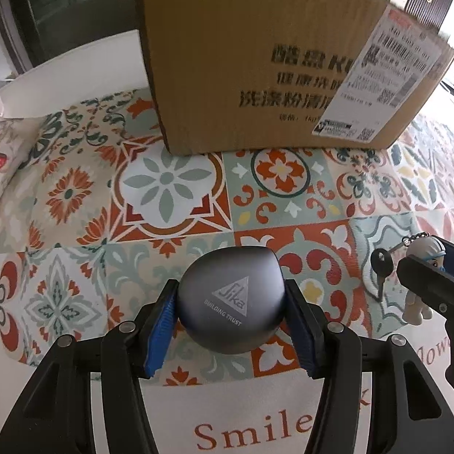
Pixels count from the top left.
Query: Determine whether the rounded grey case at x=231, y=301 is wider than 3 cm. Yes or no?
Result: yes
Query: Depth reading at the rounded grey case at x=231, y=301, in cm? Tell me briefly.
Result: Somewhere near 9.9 cm.
